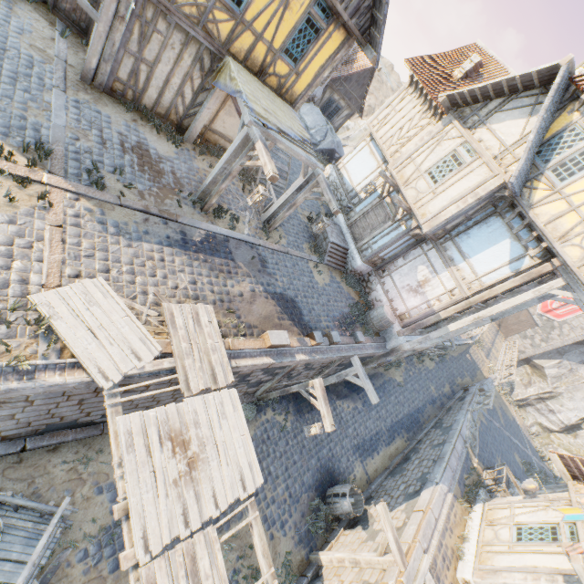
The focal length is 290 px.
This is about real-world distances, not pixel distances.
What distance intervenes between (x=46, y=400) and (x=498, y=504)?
15.2 metres

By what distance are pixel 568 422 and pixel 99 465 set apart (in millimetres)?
45551

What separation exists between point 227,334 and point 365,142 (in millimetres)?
14953

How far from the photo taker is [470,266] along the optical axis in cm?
1159

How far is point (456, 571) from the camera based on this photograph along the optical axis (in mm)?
9133

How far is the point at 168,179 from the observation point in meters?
8.87

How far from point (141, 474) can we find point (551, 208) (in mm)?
13332

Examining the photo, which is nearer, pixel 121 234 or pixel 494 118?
pixel 121 234

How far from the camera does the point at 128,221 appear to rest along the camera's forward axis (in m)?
7.13

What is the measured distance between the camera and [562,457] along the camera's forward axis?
10.6 metres

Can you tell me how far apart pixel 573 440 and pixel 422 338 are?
35.0 meters

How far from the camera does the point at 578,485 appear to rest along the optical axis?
10219mm

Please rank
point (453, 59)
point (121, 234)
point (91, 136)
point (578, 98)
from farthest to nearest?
point (453, 59), point (578, 98), point (91, 136), point (121, 234)

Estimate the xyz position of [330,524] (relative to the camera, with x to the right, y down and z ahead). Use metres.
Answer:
(1.41, 8.47, 10.65)

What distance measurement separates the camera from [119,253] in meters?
6.56

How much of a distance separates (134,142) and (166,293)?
5.07 metres

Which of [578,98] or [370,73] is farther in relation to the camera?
[370,73]

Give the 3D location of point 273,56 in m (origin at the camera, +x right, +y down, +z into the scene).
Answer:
(-0.59, -7.46, 9.23)

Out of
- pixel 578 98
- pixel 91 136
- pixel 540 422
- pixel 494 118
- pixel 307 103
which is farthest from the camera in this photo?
pixel 540 422

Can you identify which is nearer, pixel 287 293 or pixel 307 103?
pixel 287 293

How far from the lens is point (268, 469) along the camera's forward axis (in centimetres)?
1009

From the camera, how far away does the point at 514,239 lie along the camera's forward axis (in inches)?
423

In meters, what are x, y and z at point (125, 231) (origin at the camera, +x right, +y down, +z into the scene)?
(-3.96, -1.44, 6.94)
